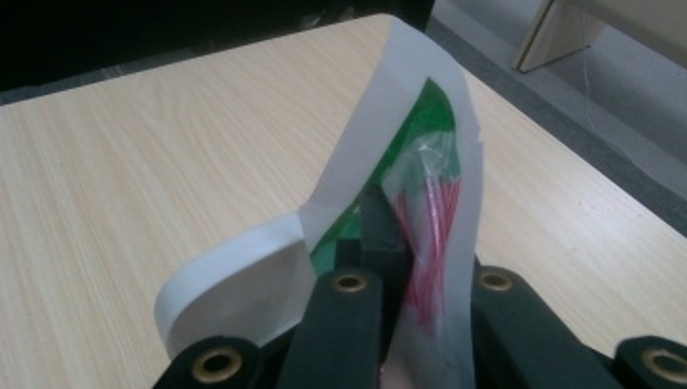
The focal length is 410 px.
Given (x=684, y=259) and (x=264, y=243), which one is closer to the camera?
(x=264, y=243)

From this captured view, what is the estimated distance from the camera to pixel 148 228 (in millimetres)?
329

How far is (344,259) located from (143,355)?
244 mm

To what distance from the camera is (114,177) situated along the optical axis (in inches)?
14.00

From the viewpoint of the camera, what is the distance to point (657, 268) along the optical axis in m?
0.357

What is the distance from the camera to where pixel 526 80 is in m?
1.604

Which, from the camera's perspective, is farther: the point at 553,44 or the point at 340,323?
the point at 553,44

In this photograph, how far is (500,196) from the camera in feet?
1.275

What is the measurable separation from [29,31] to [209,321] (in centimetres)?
63.2

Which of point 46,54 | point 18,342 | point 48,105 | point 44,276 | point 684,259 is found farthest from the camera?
point 46,54

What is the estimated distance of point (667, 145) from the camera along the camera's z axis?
1450 millimetres

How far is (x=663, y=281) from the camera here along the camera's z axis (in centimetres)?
34.9

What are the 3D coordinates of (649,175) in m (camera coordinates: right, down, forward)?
(1.032, -0.064, 1.343)

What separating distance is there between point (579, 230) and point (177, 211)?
356 millimetres

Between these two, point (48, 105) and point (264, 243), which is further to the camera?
point (48, 105)

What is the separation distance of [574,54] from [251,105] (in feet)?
5.970

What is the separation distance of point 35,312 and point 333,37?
1.372 feet

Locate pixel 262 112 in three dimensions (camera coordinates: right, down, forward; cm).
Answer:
(-8.2, -8.4, 42.4)

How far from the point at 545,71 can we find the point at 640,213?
1.471 meters

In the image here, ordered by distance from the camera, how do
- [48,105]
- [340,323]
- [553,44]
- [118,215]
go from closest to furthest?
[340,323], [118,215], [48,105], [553,44]

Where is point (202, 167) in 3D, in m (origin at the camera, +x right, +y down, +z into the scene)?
(-0.126, -0.024, 0.372)

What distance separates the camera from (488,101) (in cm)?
47.8

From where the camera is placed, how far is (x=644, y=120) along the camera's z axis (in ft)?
5.005
